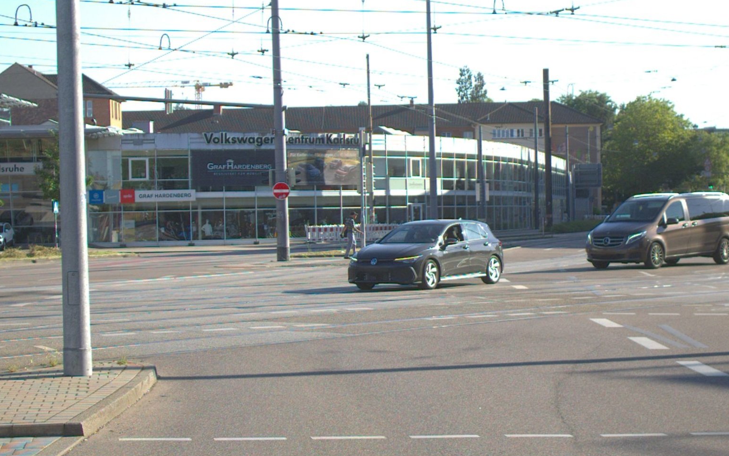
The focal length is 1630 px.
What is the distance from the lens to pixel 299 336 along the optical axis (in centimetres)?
2101

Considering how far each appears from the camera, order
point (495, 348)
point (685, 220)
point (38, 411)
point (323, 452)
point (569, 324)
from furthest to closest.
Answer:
1. point (685, 220)
2. point (569, 324)
3. point (495, 348)
4. point (38, 411)
5. point (323, 452)

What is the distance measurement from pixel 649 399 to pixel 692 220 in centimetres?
2851

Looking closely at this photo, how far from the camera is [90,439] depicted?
1136cm

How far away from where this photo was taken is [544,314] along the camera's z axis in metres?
24.6

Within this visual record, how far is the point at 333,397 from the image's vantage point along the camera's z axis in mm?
14451

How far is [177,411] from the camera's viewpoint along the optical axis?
13.2 m

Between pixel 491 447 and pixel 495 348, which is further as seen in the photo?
pixel 495 348

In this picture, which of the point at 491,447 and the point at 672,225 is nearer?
the point at 491,447

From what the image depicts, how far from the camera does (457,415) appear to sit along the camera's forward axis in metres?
13.2

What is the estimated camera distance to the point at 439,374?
1658 centimetres

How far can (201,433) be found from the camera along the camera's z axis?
12.0 m

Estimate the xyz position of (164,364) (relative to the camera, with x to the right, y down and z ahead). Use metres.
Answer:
(-1.97, 1.33, 15.97)

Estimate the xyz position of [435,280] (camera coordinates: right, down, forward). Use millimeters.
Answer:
(1453, 1074, 33457)

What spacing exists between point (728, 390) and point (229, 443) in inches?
228

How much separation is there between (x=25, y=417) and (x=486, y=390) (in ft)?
16.2

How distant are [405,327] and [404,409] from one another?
28.3ft

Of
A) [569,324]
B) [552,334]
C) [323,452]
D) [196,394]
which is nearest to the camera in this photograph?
[323,452]

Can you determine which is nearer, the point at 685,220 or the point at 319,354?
the point at 319,354

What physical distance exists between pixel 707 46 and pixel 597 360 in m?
25.3

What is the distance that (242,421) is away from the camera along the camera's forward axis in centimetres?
1265

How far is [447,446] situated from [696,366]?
22.2ft

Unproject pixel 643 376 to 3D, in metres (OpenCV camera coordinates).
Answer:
(2.83, 1.50, 16.53)
